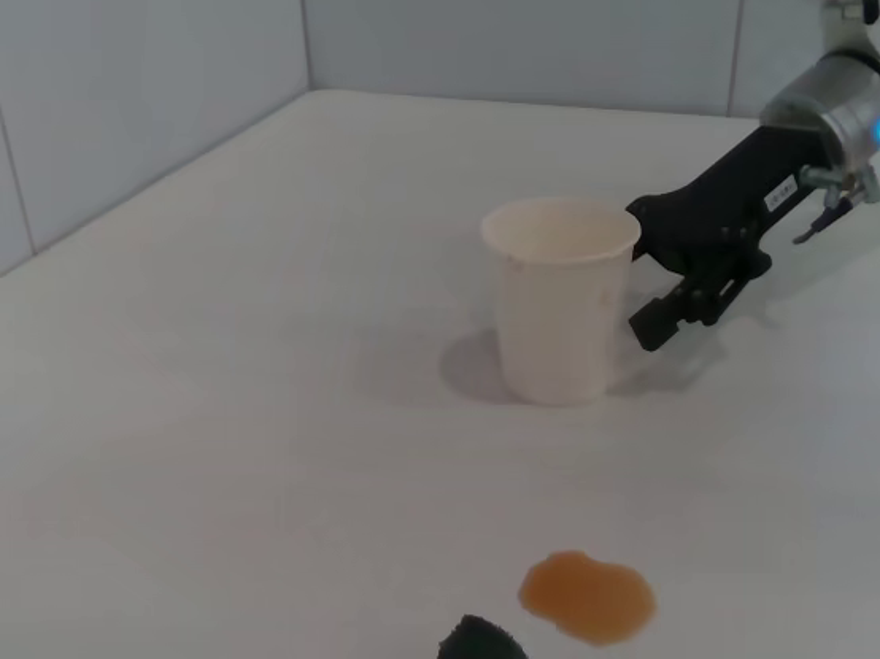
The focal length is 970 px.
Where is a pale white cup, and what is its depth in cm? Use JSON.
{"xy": [559, 278], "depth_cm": 41.0}
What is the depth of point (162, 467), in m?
0.410
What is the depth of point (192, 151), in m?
0.741
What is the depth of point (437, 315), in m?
0.529
